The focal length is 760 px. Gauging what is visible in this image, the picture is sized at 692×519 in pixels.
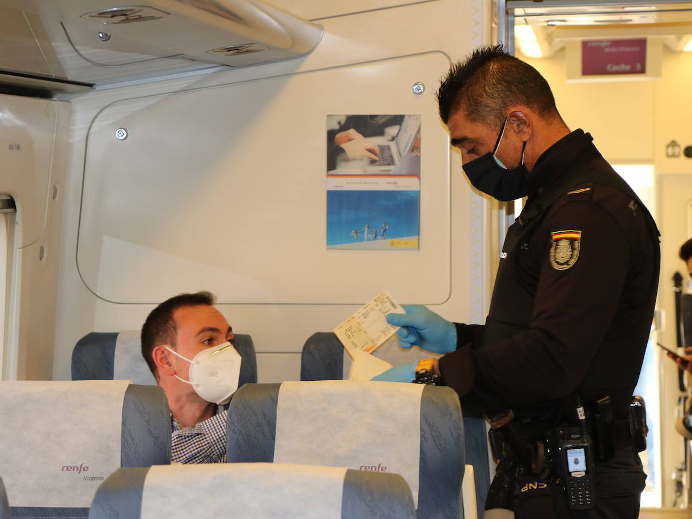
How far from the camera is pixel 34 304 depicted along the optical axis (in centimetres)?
367

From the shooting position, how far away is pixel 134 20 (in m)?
2.74

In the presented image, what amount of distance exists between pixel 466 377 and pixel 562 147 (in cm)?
73

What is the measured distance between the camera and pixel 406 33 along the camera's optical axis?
346cm

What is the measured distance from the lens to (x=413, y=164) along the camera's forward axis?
347 centimetres

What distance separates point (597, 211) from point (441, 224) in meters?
1.44

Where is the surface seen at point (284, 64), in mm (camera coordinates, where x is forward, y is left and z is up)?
(3616, 291, 926)

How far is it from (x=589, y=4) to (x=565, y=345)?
1.99 m

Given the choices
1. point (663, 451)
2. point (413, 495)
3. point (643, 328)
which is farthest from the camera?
point (663, 451)

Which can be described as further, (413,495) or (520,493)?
(520,493)

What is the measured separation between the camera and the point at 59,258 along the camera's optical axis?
3872 millimetres

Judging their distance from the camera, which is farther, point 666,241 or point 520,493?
point 666,241

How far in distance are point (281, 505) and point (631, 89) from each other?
23.7 ft

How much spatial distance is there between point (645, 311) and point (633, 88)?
6024 mm

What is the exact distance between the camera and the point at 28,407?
191 cm

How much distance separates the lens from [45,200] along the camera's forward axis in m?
3.67

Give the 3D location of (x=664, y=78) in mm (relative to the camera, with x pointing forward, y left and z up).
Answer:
(7512, -3179, 1807)

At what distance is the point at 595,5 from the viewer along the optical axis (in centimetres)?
335

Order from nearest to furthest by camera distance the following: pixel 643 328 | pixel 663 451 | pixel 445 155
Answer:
pixel 643 328 → pixel 445 155 → pixel 663 451

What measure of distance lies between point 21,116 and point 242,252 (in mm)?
1156

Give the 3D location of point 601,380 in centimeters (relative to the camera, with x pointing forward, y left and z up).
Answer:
(214, -72, -34)

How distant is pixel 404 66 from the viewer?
3.47m

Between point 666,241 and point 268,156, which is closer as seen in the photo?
point 268,156
